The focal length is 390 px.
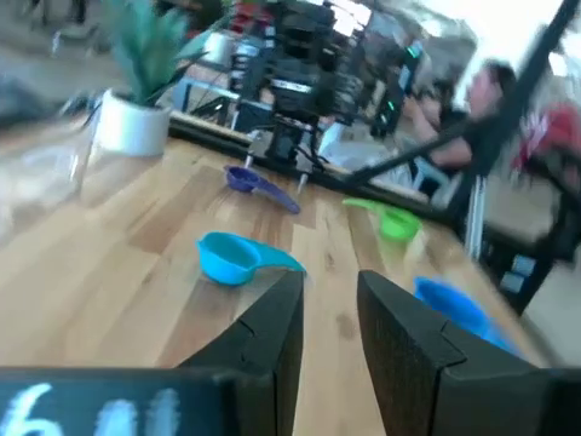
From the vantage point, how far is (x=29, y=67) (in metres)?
3.904

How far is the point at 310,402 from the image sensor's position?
0.947 feet

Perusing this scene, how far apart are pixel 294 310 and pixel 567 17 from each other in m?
0.769

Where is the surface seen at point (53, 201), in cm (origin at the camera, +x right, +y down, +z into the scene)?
(-25.2, -1.7, 42.1)

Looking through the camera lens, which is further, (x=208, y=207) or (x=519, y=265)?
(x=519, y=265)

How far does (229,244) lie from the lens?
1.338 feet

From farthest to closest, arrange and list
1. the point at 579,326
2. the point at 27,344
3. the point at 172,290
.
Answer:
the point at 579,326 > the point at 172,290 > the point at 27,344

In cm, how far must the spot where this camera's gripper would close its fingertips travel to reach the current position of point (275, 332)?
4.3

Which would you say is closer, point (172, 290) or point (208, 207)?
point (172, 290)

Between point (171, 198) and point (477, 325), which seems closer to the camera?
point (477, 325)

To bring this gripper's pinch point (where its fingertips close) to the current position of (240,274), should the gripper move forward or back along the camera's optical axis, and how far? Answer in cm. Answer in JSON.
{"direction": "forward", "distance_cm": 25.8}

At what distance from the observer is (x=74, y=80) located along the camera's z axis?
4.068 metres

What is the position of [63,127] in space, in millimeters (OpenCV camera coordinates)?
(-349, -139, 607)

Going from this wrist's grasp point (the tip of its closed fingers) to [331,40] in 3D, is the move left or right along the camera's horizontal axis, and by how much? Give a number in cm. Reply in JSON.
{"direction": "right", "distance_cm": 4.5}

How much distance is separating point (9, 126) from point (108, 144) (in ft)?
0.414

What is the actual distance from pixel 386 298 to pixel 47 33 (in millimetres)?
5710

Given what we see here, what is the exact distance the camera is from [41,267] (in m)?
0.329

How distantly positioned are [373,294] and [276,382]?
4.0cm

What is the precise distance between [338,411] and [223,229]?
10.33 inches

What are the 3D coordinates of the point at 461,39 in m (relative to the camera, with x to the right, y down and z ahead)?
(1.493, -1.556, 3.373)

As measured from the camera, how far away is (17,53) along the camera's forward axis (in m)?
3.960

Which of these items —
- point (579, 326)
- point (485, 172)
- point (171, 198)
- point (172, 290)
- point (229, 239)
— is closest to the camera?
point (172, 290)

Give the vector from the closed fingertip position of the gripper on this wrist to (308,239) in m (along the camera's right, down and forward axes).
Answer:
(0.011, 0.009, 0.424)

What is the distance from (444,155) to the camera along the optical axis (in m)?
0.736

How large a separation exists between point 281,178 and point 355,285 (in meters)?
0.314

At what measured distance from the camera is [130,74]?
57.2cm

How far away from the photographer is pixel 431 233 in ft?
2.342
